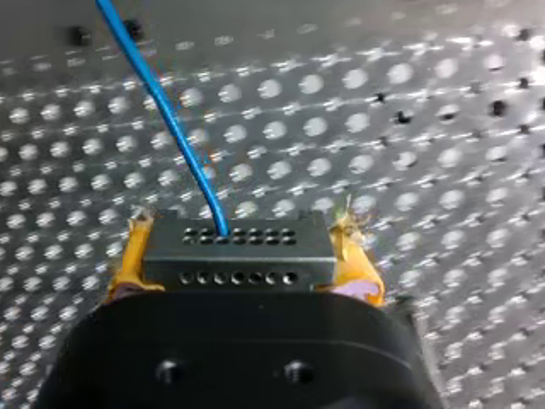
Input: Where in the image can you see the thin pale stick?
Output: no thin pale stick in view
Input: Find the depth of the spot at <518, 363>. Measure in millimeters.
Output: 263
